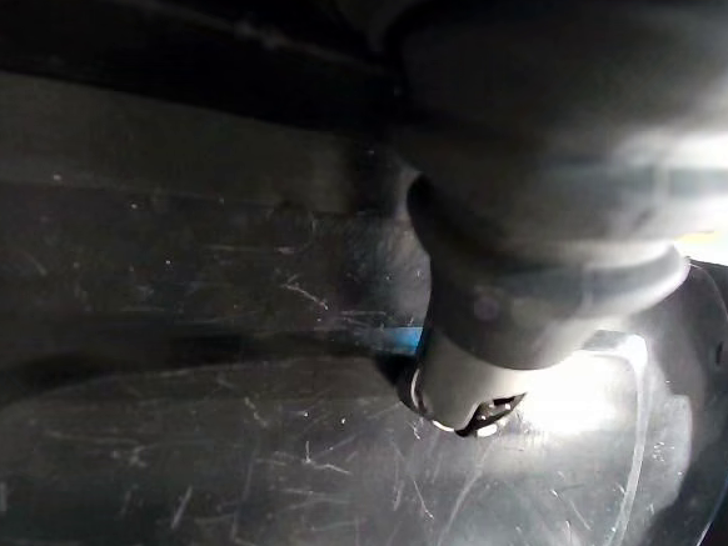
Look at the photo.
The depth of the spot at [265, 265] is 95 millimeters.
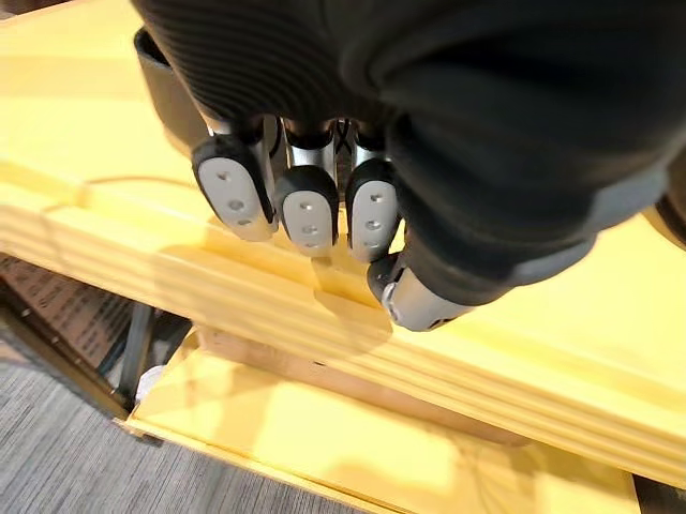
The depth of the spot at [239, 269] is 134 millimeters.
